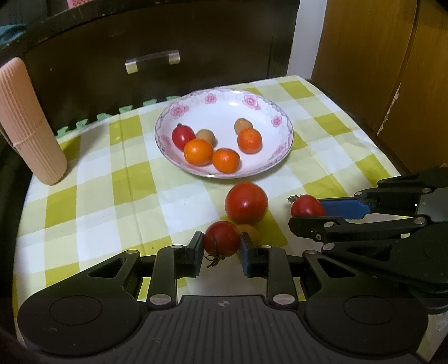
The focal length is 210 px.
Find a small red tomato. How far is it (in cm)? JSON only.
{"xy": [182, 134], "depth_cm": 25.4}
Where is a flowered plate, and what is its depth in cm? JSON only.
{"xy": [215, 109], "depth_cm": 32.0}
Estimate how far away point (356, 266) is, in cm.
8.0
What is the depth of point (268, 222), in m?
0.227
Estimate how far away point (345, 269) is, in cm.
7.4
